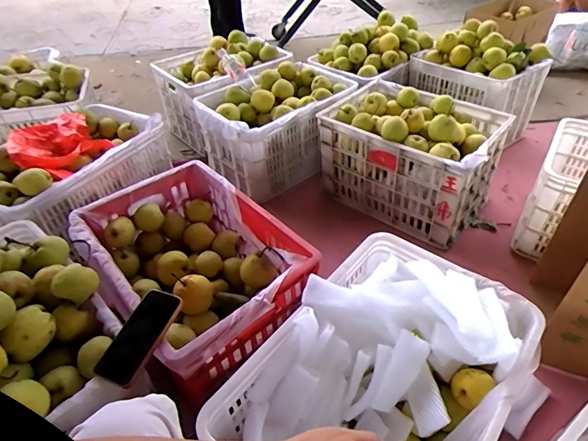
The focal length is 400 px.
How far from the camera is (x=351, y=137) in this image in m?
1.225

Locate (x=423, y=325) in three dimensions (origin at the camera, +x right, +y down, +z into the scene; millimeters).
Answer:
(230, 186, 709)

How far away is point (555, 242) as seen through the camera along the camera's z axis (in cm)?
94.9

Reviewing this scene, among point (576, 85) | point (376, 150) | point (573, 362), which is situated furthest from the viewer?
point (576, 85)

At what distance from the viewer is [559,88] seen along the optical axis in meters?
2.021

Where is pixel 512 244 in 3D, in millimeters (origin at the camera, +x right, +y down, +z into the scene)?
(644, 70, 1170)

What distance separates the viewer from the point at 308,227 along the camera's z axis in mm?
1282

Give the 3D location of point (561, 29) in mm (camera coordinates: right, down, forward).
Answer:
(1315, -937, 1938)

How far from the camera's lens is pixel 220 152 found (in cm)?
145.8

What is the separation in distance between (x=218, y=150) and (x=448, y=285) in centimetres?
97.7

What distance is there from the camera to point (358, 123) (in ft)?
3.957

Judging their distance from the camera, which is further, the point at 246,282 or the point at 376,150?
the point at 376,150

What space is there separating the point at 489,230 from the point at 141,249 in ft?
3.350

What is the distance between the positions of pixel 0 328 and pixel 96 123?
827 mm

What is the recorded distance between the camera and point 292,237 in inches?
34.05

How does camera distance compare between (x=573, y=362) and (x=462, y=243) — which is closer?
(x=573, y=362)

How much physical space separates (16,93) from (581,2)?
107.89 inches

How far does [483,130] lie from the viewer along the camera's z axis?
123.1 cm

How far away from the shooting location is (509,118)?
1154 mm

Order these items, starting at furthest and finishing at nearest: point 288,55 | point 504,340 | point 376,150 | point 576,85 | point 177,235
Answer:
point 576,85 > point 288,55 > point 376,150 > point 177,235 > point 504,340

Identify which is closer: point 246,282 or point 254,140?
point 246,282

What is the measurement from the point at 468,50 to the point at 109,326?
149.2cm

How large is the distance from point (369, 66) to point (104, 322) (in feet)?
4.186
